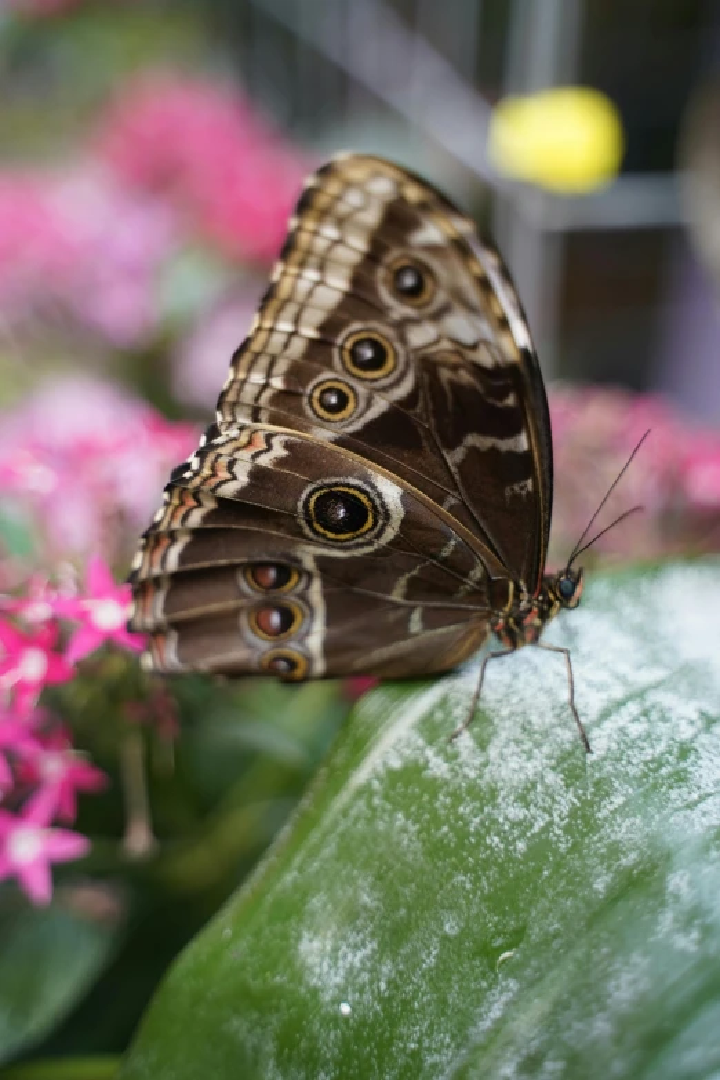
**Please verify whether the lens is less than 30 cm from the butterfly @ (363, 461). True or false?**
True.

**The spot at pixel (402, 331) is how far from the butterfly @ (363, 461) (centimetres)? Tell me briefly.**
Best guess: 2.0 cm.

**I'd like the distance from the camera to the spot at pixel (402, 331). Use centimetres. Answer in a sentence.**
The depth is 21.1 cm.

**At what distance from the camera does the spot at pixel (367, 370) appear (centimetres)? Tell me briefly.**
21.0 cm.

**How distant is the spot at pixel (232, 862) from the spot at pixel (363, 622) (centimetres)? Tell me briefly.**
Around 5.3 cm.

**How far does the camera sit from the spot at pixel (232, 862) (centimetres)? Tell me briefly.**
Roughly 24.7 cm.

